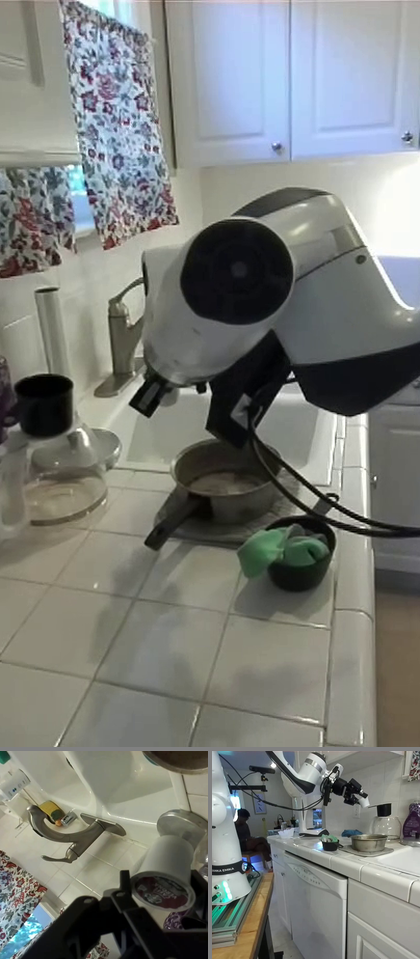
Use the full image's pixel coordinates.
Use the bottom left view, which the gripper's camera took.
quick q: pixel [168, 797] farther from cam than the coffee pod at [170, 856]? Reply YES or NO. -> YES
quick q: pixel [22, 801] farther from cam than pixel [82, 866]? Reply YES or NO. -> YES
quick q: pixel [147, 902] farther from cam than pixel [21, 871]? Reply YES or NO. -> NO
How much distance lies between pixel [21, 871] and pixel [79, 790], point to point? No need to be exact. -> 0.41 m
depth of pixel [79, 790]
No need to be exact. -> 0.91 m
